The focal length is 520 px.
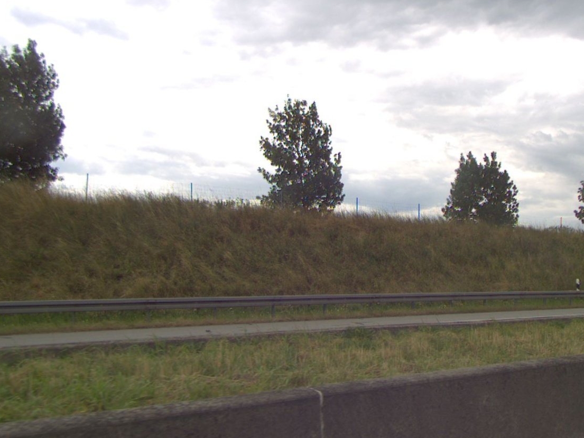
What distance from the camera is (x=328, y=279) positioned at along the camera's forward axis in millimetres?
22935

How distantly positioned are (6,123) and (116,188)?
4954mm

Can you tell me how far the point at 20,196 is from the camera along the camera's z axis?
72.1ft

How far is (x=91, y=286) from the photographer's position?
18.2 metres

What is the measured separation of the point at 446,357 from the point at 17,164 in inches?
1064

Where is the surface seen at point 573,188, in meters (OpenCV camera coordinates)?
(27.36, -2.88, 49.62)

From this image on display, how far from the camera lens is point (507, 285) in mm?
27247

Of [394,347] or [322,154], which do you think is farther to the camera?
[322,154]

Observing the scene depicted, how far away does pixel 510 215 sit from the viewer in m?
39.3

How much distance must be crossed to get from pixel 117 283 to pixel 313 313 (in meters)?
7.46

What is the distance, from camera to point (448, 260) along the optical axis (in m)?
28.7

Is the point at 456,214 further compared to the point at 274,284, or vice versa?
the point at 456,214

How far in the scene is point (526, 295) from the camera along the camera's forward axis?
27.4 meters

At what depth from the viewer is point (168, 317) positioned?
15167 mm

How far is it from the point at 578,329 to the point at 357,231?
24202 mm

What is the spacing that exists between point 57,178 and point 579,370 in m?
23.4

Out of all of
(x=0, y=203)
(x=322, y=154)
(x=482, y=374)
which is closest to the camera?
(x=482, y=374)

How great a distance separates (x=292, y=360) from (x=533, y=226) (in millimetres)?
39471

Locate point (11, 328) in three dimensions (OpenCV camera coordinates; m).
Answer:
(-6.86, 2.60, 12.96)

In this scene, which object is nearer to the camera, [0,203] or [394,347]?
[394,347]

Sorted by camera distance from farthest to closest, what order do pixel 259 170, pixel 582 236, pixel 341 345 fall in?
pixel 582 236
pixel 259 170
pixel 341 345

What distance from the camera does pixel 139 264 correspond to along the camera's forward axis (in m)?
20.5

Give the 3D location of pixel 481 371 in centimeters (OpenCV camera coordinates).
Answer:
(109, 84, 290)
